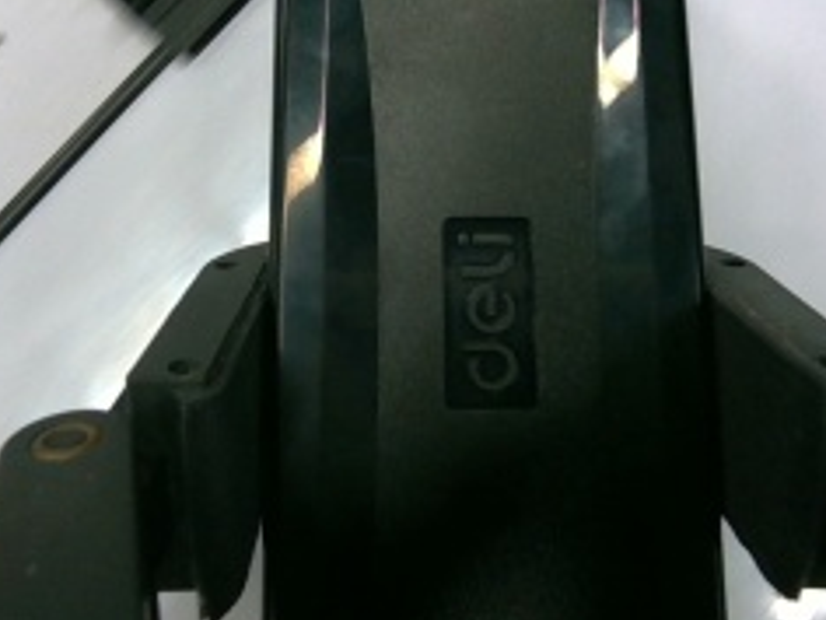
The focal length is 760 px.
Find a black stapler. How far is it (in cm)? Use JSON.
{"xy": [474, 225], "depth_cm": 8.0}
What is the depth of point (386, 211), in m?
0.080
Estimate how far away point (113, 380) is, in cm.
11.5
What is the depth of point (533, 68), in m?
0.083
